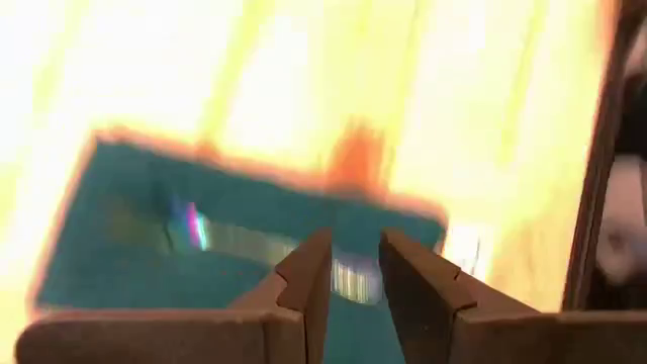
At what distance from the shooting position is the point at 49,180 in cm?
22.3

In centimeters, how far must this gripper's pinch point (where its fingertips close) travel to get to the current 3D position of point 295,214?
13.4

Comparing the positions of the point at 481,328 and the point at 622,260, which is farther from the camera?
the point at 622,260

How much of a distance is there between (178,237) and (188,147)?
0.07 m

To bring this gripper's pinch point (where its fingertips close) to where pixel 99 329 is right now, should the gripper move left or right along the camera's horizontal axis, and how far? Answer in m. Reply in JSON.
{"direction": "left", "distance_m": 0.035}

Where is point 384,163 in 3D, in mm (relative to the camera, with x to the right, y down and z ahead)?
(45, -17, 254)

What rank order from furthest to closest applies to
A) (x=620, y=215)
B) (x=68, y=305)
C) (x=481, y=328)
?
(x=620, y=215)
(x=68, y=305)
(x=481, y=328)

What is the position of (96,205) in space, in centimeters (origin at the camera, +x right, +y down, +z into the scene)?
(-15.9, 1.4, 22.4)

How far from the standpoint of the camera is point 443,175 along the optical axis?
25.8 centimetres

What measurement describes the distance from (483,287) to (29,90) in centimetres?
30.8

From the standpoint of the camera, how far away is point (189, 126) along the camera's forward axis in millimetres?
241

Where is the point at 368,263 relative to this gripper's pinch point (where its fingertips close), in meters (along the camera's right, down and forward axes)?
(0.021, 0.038, 0.130)

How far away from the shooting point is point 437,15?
281mm

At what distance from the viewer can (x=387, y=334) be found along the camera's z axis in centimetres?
23.3

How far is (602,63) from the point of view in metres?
0.29

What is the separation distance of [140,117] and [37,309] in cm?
14.2

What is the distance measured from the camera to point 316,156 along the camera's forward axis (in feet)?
0.82

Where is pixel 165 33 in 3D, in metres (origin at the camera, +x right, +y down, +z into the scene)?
(-0.124, -0.117, 0.250)

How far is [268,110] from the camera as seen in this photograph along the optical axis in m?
0.25

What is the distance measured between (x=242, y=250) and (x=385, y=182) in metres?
0.12

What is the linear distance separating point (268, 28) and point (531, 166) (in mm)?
242

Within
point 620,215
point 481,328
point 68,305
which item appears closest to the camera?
point 481,328

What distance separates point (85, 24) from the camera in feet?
0.80

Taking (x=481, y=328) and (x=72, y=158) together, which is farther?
(x=72, y=158)

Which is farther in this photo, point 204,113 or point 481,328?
point 204,113

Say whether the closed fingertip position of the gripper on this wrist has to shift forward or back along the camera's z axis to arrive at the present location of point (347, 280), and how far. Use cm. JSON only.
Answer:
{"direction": "forward", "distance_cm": 12.6}

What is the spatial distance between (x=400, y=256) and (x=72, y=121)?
257 mm
